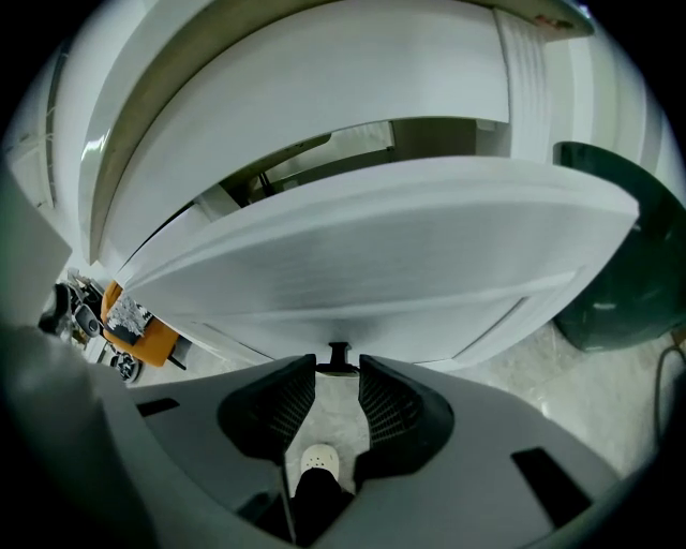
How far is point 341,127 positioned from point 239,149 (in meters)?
0.07

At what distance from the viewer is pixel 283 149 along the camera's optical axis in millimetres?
90

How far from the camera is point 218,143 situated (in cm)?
8.1

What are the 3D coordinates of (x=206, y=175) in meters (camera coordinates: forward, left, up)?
(0.098, 0.111, 0.083)

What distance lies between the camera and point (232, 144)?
8.3cm

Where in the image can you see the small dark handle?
[340, 359]

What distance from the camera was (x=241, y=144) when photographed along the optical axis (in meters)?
0.08

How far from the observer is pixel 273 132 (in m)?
0.08

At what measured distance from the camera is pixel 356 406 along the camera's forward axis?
1.523 ft

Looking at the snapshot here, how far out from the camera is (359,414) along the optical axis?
446mm

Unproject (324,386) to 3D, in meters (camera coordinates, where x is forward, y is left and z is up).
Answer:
(0.532, 0.062, -0.412)

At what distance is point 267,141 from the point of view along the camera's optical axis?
0.276 ft
